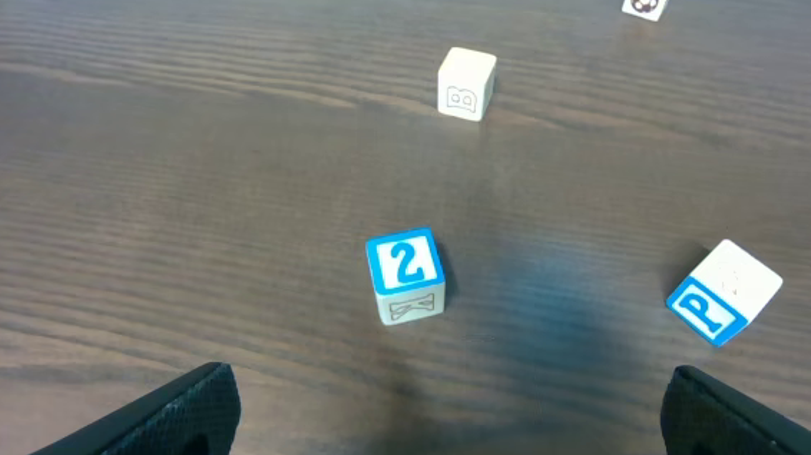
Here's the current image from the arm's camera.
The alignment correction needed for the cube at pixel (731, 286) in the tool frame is 4.9 in right and 1.6 in down.
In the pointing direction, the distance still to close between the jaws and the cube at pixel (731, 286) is 3.8 in.
